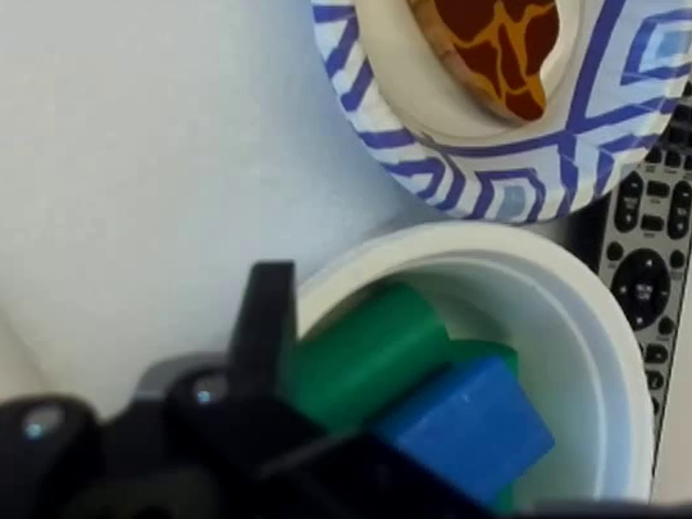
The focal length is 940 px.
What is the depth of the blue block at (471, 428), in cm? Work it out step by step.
True size: about 3.7 cm
Endpoints: (424, 383), (522, 475)
Size in the image = sqrt((522 - 424)^2 + (475 - 383)^2) = 134 px
Distance from the camera = focal length * true size / size in the image = 940 * 3.7 / 134 = 26.0 cm
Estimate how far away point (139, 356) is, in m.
0.264
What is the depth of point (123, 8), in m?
0.253
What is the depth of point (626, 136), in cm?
31.8
